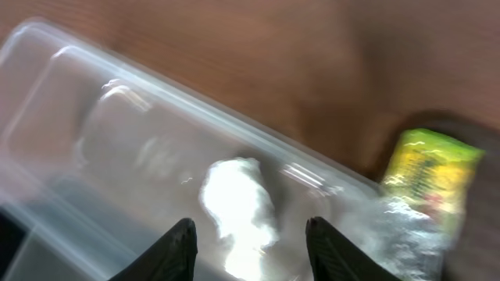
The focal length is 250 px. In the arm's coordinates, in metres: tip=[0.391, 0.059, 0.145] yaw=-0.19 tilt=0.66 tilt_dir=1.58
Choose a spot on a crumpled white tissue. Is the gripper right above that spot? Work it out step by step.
Crumpled white tissue: at (239, 205)
Going straight down, the gripper lands at: (273, 206)
Gap right in the image ~ -0.028 m
Gap up in the image ~ 0.002 m
Image right, in the arm's axes = (cos(yaw), sin(yaw)) = (cos(-0.19), sin(-0.19)) = (0.982, -0.189)
Image up, in the arm's axes = (-sin(yaw), cos(yaw)) = (0.189, 0.982)
Move = gap right * image right + gap up * image up = -0.028 * (0.982, -0.189) + 0.002 * (0.189, 0.982) = (-0.027, 0.007) m
Target = tip + move = (0.391, 0.059) + (-0.027, 0.007) = (0.364, 0.066) m
Length of the move = sqrt((-0.027)**2 + 0.007**2) = 0.028 m
Lined up (within 0.02 m)? 0.028 >= 0.02, so no
